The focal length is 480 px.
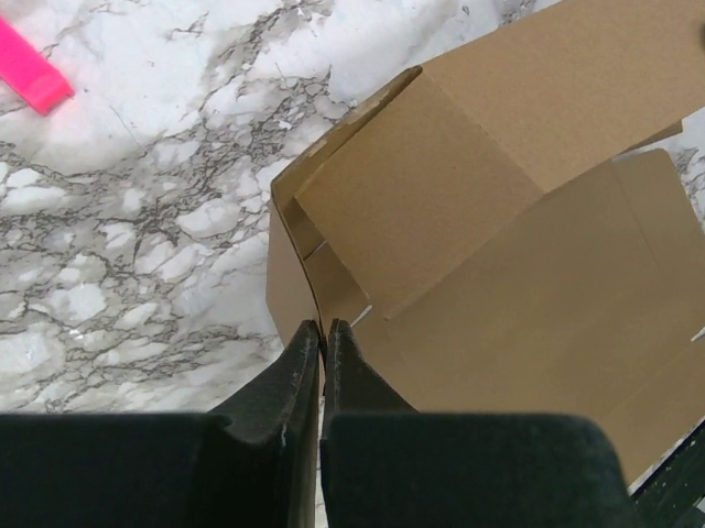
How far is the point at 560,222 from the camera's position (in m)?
0.38

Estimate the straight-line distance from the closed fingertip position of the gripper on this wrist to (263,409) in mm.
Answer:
70

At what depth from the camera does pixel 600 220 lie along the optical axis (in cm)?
39.3

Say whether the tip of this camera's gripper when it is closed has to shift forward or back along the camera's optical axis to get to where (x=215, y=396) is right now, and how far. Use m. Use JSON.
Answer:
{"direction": "forward", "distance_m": 0.154}

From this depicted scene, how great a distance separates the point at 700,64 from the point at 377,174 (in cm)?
12.1

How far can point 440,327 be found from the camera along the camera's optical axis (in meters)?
0.34

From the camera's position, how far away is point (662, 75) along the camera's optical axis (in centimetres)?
16.2

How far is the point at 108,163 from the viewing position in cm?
29.6

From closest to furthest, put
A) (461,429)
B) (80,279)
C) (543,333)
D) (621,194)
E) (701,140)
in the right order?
1. (461,429)
2. (80,279)
3. (543,333)
4. (621,194)
5. (701,140)

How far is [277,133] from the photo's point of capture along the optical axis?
1.082ft

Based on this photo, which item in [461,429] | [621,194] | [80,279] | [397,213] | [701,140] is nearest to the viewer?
[461,429]

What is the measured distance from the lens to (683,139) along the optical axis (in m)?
0.45

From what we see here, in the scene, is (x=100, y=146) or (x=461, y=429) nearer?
(x=461, y=429)

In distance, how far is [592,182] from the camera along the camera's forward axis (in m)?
0.39

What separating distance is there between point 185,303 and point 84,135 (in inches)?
4.74

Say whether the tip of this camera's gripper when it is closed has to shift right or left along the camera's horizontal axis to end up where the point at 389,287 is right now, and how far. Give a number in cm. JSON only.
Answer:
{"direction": "right", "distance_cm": 2.0}

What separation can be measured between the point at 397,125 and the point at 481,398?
0.26m

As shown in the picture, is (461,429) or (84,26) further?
(84,26)

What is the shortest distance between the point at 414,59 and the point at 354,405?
13.47 inches

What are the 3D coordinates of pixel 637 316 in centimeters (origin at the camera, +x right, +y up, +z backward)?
(24.3, -4.5, -40.5)

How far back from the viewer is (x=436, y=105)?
149 mm

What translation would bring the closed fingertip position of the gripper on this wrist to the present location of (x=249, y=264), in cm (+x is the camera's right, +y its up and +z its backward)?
(-6.0, 2.0, -16.8)

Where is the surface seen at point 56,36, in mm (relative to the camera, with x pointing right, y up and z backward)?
(-183, 141, -293)

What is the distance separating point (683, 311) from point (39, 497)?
504 mm

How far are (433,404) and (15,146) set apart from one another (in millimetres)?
315

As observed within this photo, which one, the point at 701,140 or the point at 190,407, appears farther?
the point at 701,140

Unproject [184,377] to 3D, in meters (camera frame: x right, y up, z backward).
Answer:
(-0.106, -0.072, -0.298)
